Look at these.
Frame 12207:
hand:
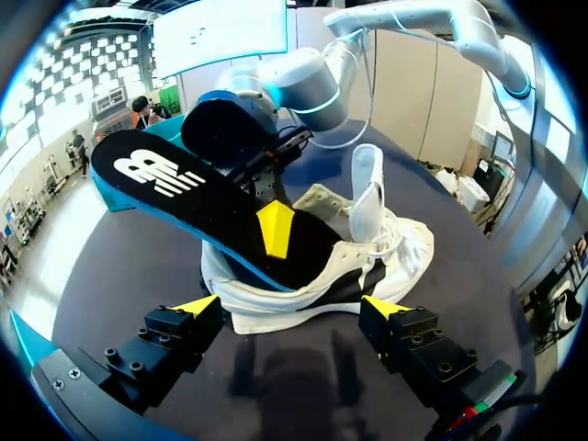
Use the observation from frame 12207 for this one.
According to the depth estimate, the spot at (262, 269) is 124 mm from the camera.
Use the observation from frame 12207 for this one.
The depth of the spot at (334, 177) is 425 mm.
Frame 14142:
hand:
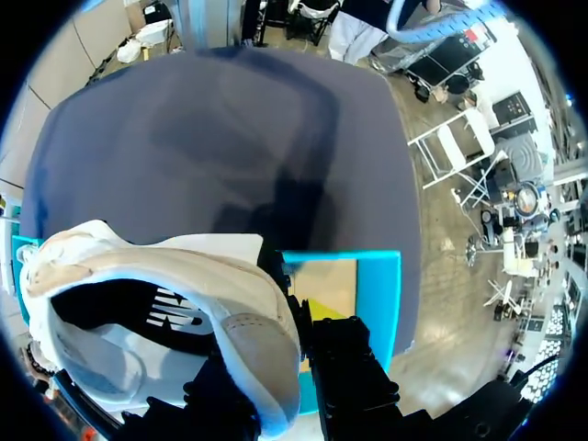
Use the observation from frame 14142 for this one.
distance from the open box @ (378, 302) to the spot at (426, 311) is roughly 1723 mm
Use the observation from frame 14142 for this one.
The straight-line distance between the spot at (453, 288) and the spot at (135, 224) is 2584 mm.
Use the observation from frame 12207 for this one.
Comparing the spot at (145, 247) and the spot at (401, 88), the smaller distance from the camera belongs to the spot at (145, 247).
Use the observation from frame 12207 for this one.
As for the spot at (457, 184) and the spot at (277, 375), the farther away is the spot at (457, 184).
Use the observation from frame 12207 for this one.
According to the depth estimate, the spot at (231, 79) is 212 mm from the camera.
